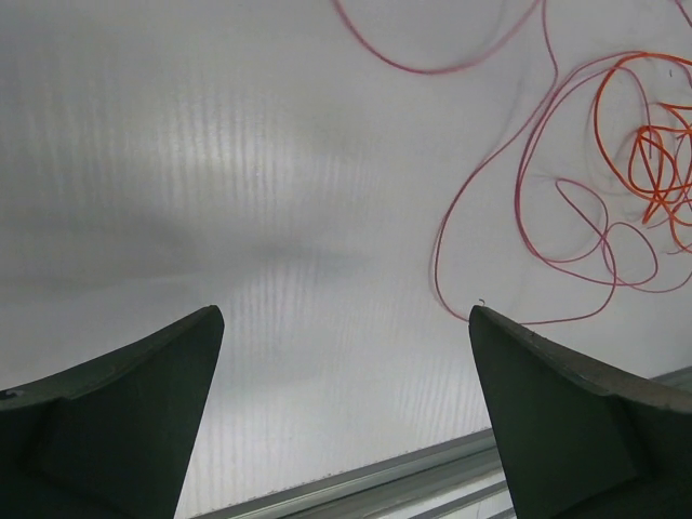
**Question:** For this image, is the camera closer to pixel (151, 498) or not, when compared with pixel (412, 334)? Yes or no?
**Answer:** yes

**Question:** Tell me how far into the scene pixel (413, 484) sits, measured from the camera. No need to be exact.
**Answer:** 26 cm

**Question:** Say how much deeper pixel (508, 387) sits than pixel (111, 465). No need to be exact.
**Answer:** 3 cm

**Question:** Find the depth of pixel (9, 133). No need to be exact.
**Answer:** 13 cm

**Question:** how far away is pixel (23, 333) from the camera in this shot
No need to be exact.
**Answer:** 14 cm

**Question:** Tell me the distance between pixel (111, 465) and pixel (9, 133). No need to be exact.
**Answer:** 11 cm

